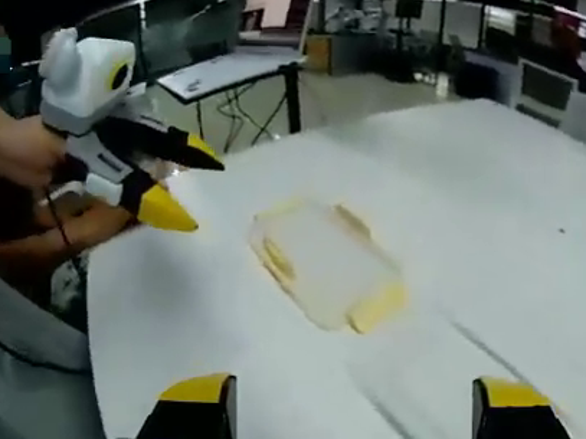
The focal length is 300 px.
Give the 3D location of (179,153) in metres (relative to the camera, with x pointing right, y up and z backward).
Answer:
(-0.111, 0.064, -0.276)

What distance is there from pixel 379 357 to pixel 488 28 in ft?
17.399

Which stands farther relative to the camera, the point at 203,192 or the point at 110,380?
the point at 203,192

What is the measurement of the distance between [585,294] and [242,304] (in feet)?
1.257

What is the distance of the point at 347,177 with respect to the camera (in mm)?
454

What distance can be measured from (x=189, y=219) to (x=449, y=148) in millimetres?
497

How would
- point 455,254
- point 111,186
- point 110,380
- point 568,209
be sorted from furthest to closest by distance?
point 568,209 → point 455,254 → point 110,380 → point 111,186

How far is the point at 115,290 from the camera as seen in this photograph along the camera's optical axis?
1.047 ft

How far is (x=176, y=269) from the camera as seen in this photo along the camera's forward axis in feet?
1.098

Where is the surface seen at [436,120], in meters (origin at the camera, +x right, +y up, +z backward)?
(0.340, 0.252, -0.660)

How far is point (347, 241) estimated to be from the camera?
1.111ft

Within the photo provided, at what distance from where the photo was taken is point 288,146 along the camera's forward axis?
1.872 ft

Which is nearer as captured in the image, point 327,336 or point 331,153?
point 327,336

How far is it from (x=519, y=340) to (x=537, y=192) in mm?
316

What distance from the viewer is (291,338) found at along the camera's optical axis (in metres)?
0.248

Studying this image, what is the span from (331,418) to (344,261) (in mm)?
165

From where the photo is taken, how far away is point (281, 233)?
0.362 metres

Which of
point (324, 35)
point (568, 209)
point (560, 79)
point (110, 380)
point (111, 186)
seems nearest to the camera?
point (111, 186)

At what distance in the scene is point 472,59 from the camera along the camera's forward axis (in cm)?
335.8

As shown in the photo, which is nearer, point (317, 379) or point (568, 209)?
point (317, 379)

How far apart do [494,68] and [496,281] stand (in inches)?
169.00

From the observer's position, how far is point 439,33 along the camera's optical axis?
12.665 feet

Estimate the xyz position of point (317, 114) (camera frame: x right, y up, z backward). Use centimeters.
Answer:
(22.0, 107.8, -300.1)
